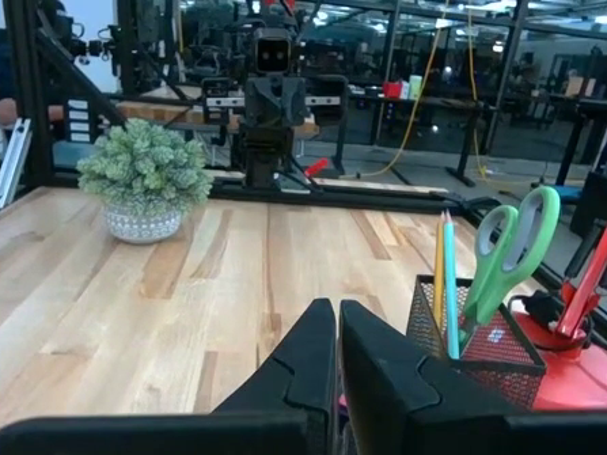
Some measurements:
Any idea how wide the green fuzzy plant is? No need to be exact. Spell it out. Thirteen centimetres.
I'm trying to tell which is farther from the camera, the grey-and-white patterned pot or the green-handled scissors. The grey-and-white patterned pot.
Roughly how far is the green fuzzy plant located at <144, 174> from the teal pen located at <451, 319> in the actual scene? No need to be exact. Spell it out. Thirty-six centimetres.
